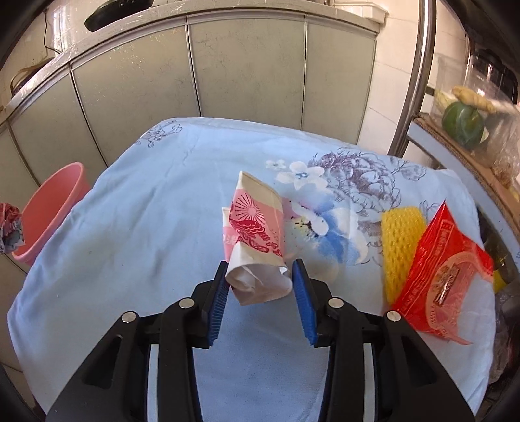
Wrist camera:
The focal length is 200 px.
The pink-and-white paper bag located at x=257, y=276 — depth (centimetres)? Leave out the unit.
11.0
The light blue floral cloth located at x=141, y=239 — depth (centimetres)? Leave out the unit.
15.9
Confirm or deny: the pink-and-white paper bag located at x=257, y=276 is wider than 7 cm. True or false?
False.
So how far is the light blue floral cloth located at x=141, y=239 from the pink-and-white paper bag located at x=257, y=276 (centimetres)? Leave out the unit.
11.8
